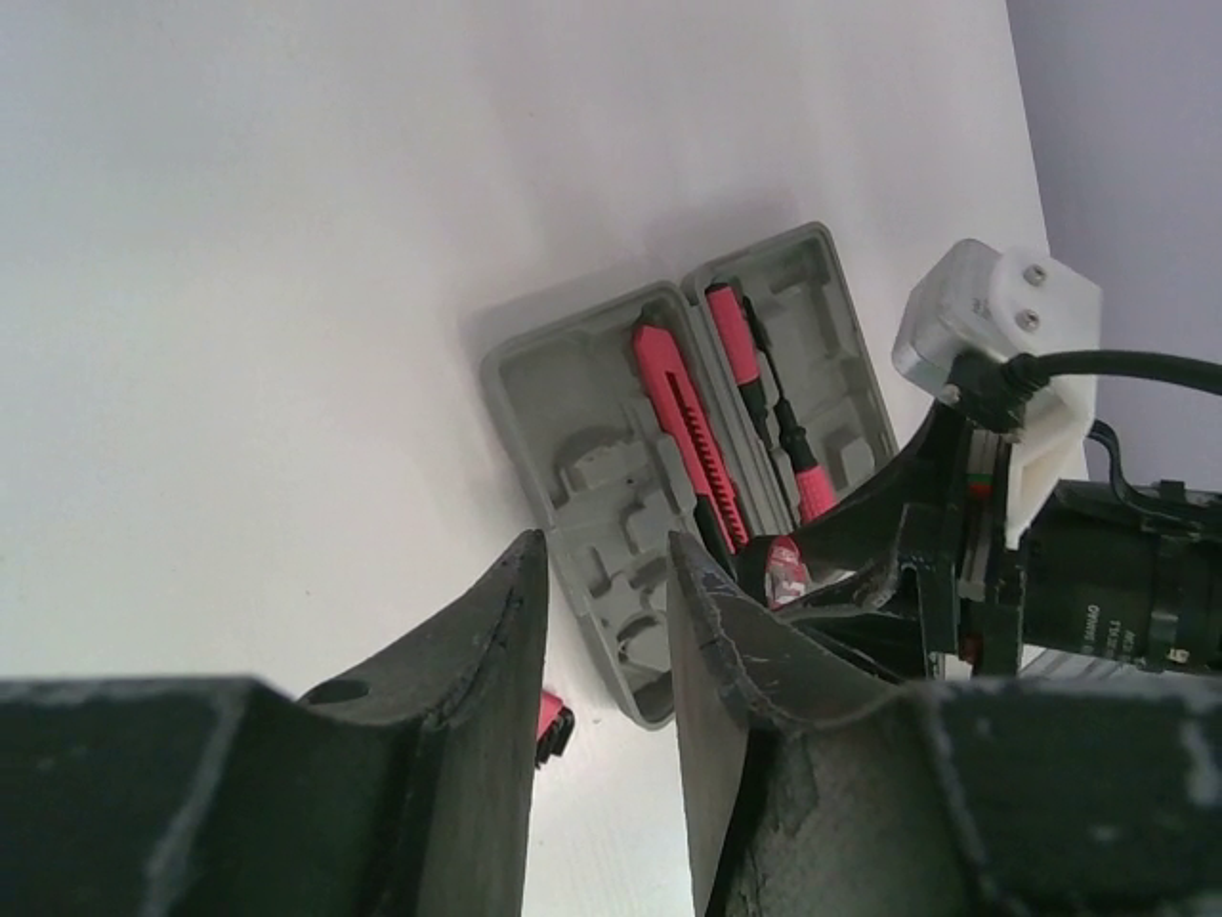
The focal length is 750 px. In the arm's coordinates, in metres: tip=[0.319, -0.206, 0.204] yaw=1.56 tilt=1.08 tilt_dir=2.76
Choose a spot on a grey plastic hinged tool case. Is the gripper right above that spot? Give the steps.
Grey plastic hinged tool case: pixel (604, 482)
Going straight down, the gripper lands at: (353, 538)
Offset right in the image ≈ 0.112 m
Offset up in the image ≈ 0.025 m
Image right, in the arm's axes = (cos(yaw), sin(yaw)) = (cos(1.56), sin(1.56)) = (0.011, 1.000)
Image up, in the arm's axes = (-sin(yaw), cos(yaw)) = (-1.000, 0.011)
Move = offset right · image right + offset up · image up = 0.112 · (0.011, 1.000) + 0.025 · (-1.000, 0.011) = (-0.024, 0.112) m
Target = tip + move = (0.319, -0.206) + (-0.024, 0.112) = (0.295, -0.094) m
Distance to move = √((-0.024)² + 0.112²) = 0.115 m
Lined up (within 0.02 m)? 0.115 ≥ 0.02, so no
